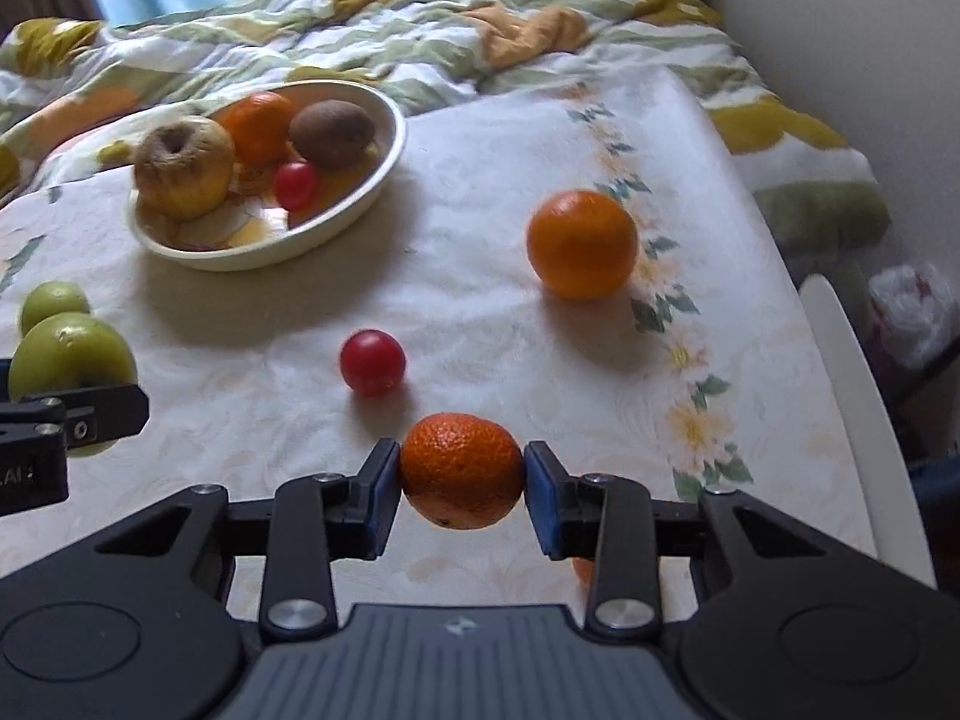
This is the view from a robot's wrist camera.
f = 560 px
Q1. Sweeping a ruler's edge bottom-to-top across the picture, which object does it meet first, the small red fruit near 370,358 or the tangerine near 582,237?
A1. The small red fruit

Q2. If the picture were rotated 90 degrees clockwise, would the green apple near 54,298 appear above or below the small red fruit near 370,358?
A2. Above

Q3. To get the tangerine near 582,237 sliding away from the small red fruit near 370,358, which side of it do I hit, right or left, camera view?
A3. Left

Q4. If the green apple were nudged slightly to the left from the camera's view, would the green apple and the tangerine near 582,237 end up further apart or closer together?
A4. Further apart

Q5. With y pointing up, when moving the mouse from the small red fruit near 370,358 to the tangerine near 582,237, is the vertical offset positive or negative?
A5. Positive

